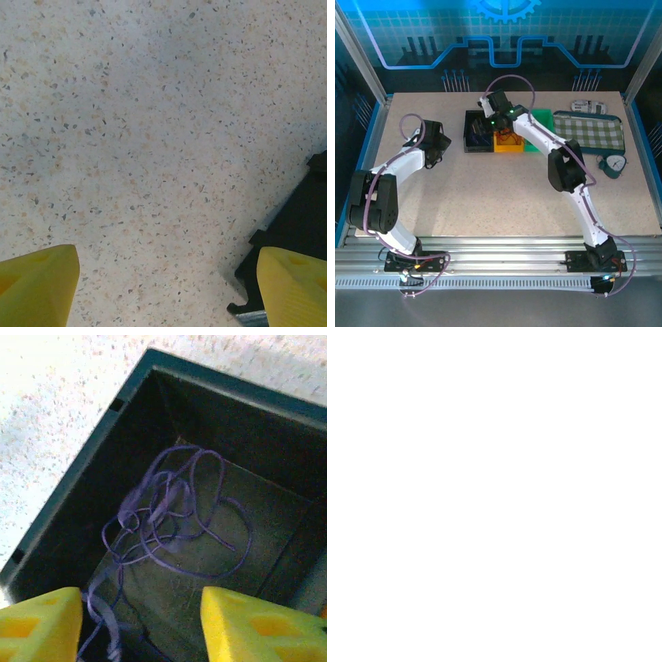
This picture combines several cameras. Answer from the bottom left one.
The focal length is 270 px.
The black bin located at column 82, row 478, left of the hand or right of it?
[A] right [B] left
B
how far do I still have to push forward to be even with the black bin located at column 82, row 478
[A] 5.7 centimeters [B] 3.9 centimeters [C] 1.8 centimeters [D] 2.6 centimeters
A
